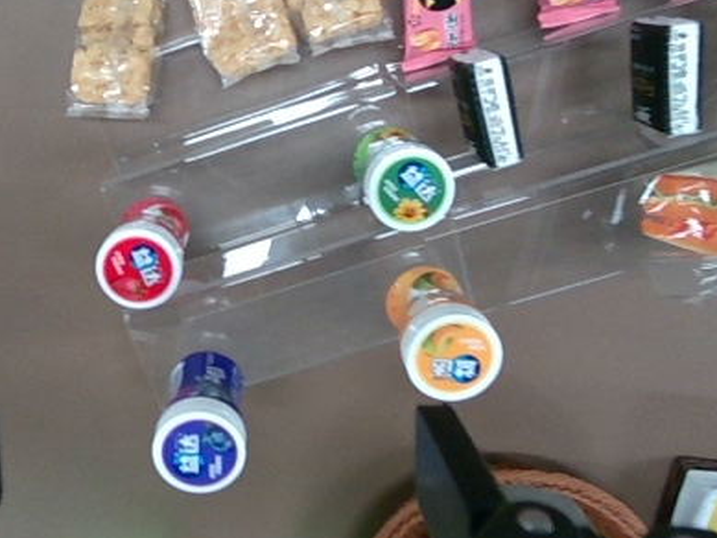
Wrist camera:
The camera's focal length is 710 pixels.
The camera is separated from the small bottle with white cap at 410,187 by 447 millimetres.
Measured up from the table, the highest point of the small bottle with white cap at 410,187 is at 166 millimetres.
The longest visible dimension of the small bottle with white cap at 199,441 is 92 millimetres.
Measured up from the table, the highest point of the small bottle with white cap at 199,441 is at 232 millimetres.
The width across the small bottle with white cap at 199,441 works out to 50 millimetres.
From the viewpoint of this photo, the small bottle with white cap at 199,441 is 414 millimetres away.
